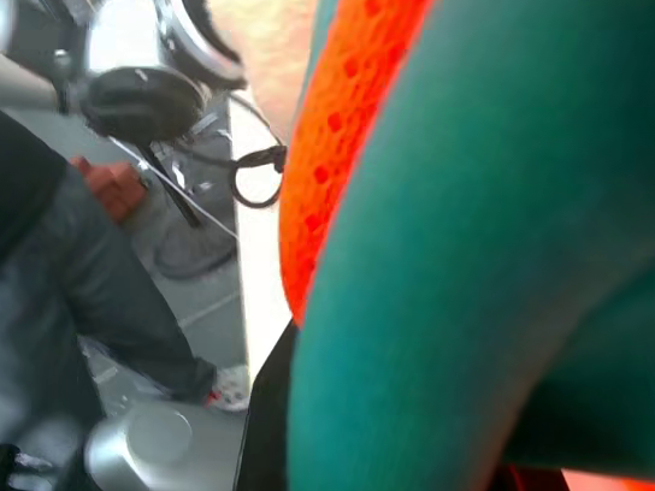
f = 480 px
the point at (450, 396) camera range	5.7 centimetres.
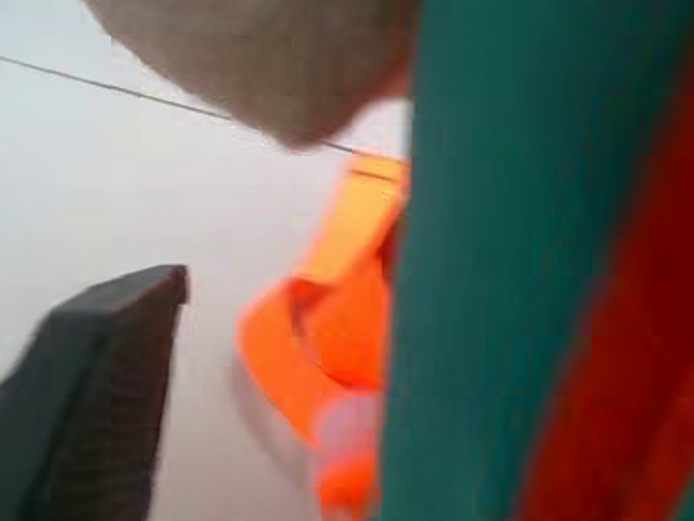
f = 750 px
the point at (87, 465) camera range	6.7 centimetres.
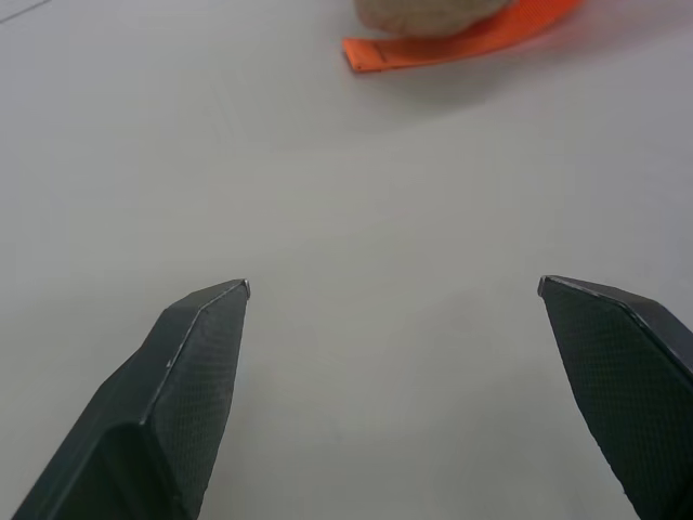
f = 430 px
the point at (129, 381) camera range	6.0 centimetres.
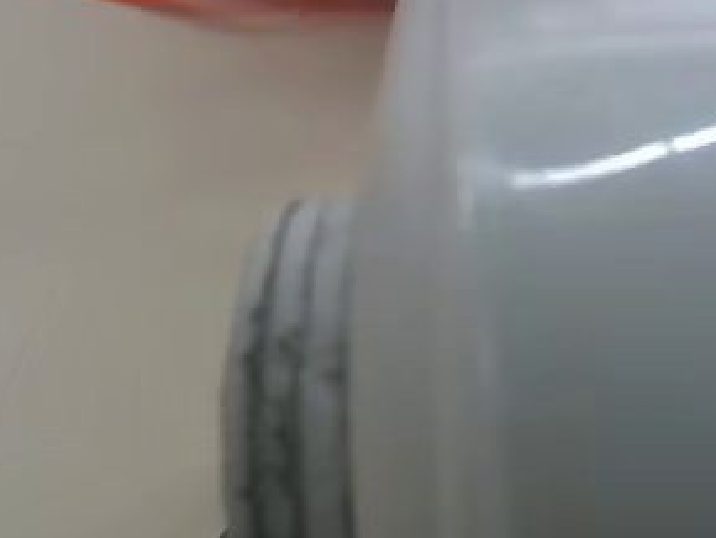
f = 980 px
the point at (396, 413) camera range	5.3 centimetres.
